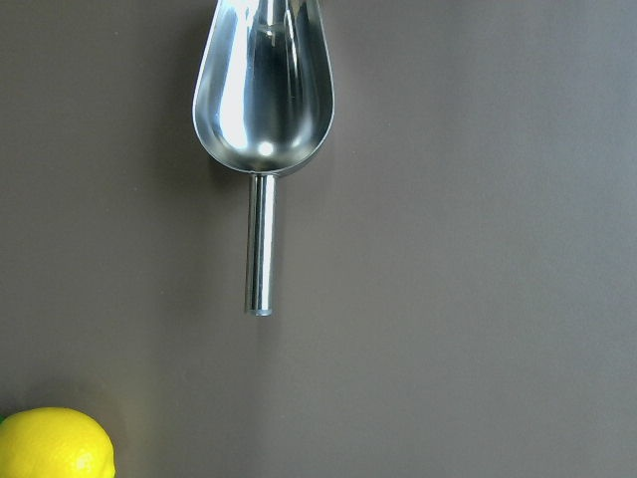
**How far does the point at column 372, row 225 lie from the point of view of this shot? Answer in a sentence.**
It's 35.0cm away.

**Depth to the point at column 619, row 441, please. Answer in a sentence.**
The depth is 34.6cm.

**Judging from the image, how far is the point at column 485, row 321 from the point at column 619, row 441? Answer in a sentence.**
My estimate is 13.7cm.

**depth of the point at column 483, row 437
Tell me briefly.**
35.3cm or so.

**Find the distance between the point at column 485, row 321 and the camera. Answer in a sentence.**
The camera is 34.8cm from the point at column 485, row 321.

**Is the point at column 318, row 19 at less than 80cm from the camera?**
yes

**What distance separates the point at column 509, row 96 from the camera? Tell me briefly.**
33.8cm, roughly.

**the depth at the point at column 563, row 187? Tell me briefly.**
About 33.9cm from the camera.

